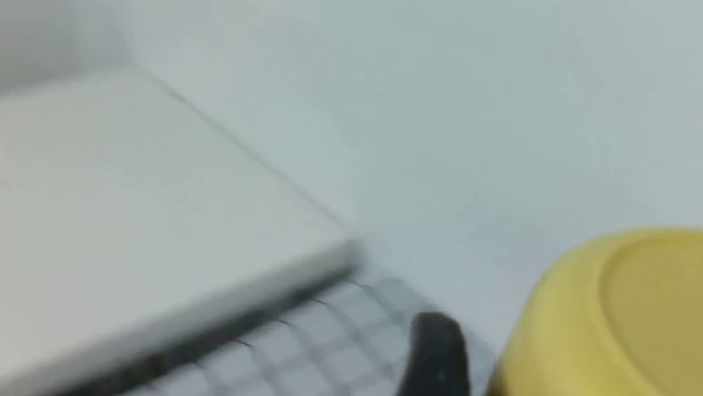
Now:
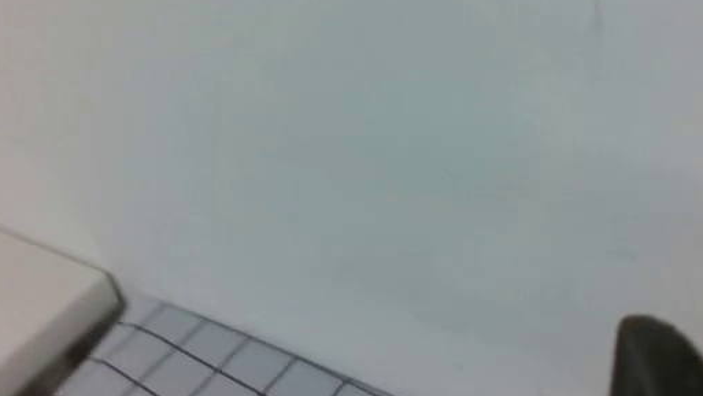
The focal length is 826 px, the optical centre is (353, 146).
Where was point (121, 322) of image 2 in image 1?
[355, 282]
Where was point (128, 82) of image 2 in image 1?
[456, 81]
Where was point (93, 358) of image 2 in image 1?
[322, 302]
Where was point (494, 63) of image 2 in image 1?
out of view
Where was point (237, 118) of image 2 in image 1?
[549, 140]
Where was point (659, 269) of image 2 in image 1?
out of view
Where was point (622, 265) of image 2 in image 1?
out of view
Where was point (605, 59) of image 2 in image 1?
out of view
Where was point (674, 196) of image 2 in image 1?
out of view
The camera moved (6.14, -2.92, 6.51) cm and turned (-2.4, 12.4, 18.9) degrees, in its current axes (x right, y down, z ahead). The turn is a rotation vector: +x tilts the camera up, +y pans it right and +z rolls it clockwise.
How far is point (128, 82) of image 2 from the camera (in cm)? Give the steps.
Same point in image 1: (456, 81)
Lens distortion: small
Corrected for the turn = (456, 81) rotated by (2.4, -12.4, -18.9) degrees = (247, 46)
Shift in x = 247 - 128 = 119 px
Pixels from centre = 247 - 353 = -106 px
Depth = (focal length * move right - pixels from centre * move ahead) / shift = (826 * 6.14 - (-106) * 6.51) / 119 = (5071.64 - (-690.06)) / 119 = 5761.7 / 119 = 48.4 cm
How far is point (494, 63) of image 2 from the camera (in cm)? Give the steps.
Same point in image 1: out of view, so can't triangulate
Depth by eye ~ 32.5 cm
